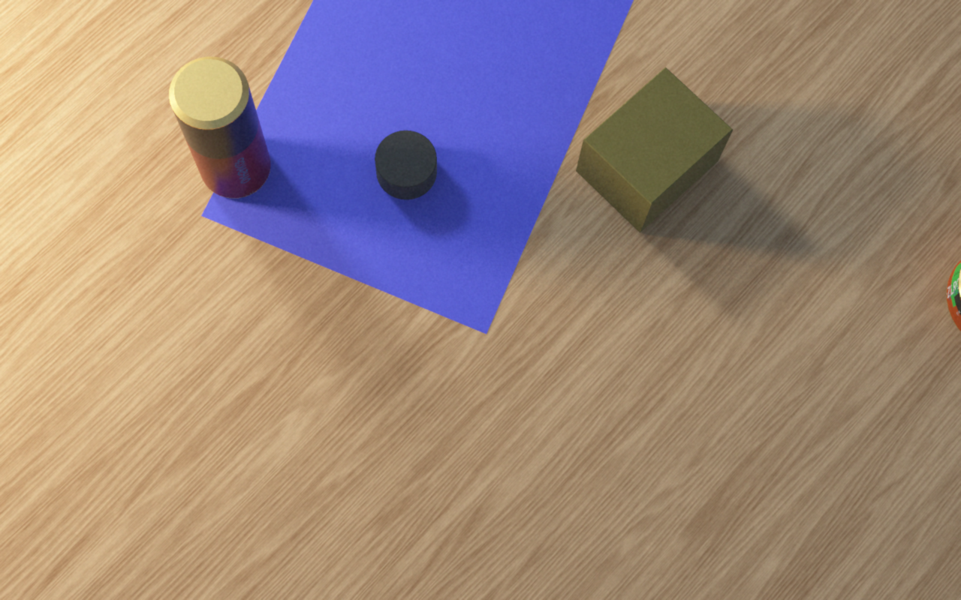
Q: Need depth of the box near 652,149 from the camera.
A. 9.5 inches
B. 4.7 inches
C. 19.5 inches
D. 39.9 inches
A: D
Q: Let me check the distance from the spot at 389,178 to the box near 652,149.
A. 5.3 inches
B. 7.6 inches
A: B
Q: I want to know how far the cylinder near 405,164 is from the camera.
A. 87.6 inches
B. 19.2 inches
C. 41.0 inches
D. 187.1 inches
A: C
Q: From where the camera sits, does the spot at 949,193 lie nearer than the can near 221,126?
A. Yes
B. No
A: B
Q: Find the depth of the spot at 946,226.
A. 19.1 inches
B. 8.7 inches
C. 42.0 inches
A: C
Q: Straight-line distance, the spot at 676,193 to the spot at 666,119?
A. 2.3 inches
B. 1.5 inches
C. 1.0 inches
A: A
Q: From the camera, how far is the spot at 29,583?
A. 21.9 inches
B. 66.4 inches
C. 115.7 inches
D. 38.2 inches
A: D
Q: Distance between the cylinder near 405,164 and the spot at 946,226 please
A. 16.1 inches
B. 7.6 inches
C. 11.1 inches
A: A
